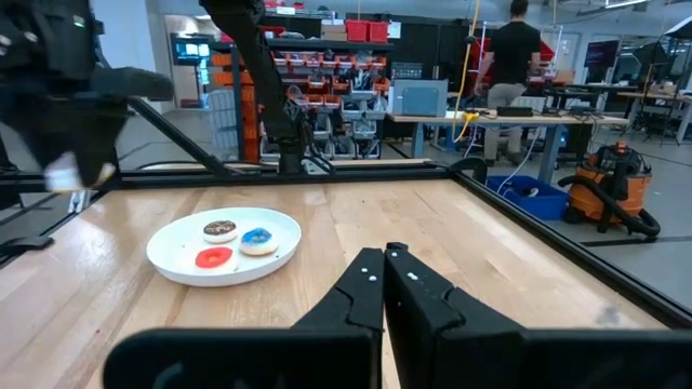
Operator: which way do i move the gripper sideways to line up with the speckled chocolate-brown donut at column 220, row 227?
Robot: left
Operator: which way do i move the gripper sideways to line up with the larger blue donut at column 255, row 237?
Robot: left
